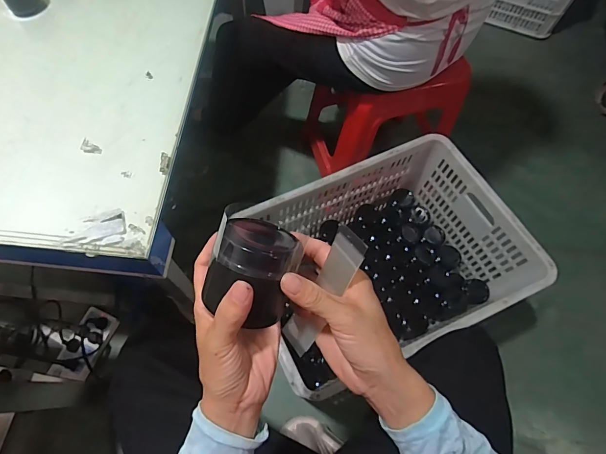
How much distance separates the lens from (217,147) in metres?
1.17

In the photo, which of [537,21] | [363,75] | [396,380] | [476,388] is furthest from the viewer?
[537,21]

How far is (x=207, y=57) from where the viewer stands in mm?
991

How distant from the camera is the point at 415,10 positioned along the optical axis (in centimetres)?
63.4

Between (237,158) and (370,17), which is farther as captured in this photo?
(237,158)

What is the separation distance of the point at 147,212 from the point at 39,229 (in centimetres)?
15.8

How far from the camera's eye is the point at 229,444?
0.27 metres

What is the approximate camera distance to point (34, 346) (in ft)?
3.11

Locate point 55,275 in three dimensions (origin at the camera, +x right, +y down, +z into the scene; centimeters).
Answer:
(-72.2, 14.1, 98.4)

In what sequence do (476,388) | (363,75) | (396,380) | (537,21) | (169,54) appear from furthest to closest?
(537,21) > (363,75) > (169,54) > (476,388) > (396,380)

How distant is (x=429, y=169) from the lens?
3.258 ft

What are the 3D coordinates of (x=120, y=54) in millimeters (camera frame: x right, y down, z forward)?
(-338, -320, 635)

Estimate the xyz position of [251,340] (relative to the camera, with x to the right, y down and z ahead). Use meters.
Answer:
(-0.043, 0.093, 0.292)

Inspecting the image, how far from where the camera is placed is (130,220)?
511 mm

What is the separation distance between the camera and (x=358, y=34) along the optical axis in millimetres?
699

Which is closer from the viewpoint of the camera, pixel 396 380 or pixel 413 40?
pixel 396 380

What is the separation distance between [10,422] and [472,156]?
60.86 inches

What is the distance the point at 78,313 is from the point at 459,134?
139.2 cm

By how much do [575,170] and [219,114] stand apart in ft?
3.62

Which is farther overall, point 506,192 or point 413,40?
point 506,192

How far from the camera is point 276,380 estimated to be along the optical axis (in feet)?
3.22

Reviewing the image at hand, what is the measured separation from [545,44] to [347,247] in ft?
4.78

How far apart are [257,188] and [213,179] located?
15.5cm
